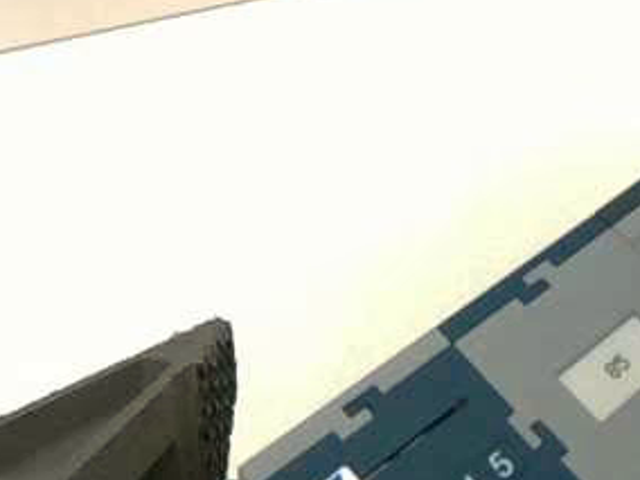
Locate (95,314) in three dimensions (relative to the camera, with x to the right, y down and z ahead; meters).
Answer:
(-0.108, 0.036, 0.488)

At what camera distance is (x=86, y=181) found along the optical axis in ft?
1.735

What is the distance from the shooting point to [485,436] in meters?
0.383

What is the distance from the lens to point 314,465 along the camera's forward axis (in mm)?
374

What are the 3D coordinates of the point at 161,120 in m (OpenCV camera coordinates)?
(-0.088, -0.068, 0.553)

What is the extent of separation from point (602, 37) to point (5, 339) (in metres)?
0.395

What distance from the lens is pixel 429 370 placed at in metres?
0.397

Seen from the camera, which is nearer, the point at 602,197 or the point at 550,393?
the point at 550,393

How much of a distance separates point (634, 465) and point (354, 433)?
0.363ft

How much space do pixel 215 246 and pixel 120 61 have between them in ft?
0.458

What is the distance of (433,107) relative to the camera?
0.568 metres

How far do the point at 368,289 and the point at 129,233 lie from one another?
0.415 ft

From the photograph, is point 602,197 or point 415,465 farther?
point 602,197

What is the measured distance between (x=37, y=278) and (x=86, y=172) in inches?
2.66

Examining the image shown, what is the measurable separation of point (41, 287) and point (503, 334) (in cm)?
23.1

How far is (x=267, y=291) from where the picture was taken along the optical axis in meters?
0.497

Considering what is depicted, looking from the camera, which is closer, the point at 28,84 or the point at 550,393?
the point at 550,393

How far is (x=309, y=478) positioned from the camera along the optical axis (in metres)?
0.371

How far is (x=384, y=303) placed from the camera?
496 millimetres

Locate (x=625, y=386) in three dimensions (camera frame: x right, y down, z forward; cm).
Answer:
(12.7, 6.1, 39.9)

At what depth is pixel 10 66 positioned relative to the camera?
1.858ft
